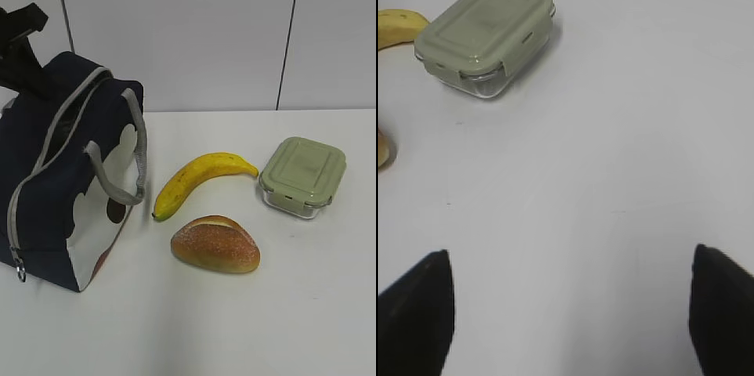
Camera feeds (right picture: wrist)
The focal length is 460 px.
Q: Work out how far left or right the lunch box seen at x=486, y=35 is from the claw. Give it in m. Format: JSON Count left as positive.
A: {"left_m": 0.08}
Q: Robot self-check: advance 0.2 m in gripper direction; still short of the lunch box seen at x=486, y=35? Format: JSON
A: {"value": true}
